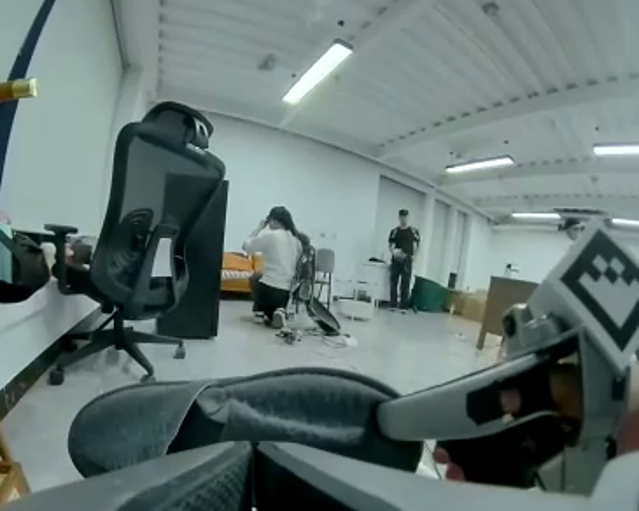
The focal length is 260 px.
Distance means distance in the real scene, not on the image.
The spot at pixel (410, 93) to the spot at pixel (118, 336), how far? 412 cm.
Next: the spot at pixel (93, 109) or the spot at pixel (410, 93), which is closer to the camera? The spot at pixel (93, 109).
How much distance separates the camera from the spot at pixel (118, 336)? 95 cm.
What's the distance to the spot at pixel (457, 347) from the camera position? 252 cm.
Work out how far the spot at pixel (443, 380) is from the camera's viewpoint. 154 cm.
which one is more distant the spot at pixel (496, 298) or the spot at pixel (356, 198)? The spot at pixel (356, 198).
